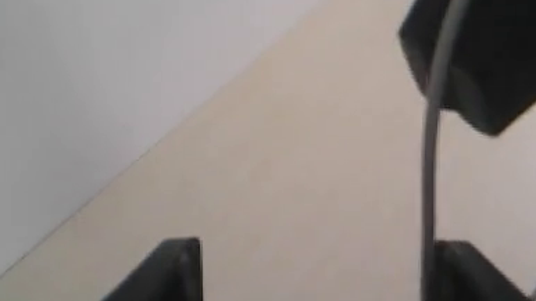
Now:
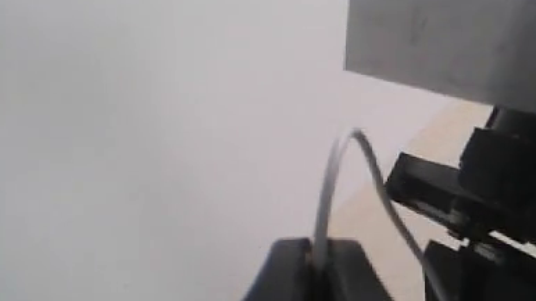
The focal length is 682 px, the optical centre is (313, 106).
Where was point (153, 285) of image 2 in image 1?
[3, 168]
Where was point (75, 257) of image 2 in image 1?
out of view
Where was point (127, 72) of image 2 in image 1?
out of view
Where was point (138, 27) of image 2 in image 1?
out of view
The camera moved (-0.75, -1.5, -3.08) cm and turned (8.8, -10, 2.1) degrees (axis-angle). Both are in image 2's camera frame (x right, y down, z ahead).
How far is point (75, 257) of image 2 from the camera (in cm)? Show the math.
In image 1: out of view, so can't triangulate
Depth ≈ 63.8 cm
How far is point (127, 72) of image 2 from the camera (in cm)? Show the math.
In image 1: out of view, so can't triangulate
Depth ≈ 63.9 cm
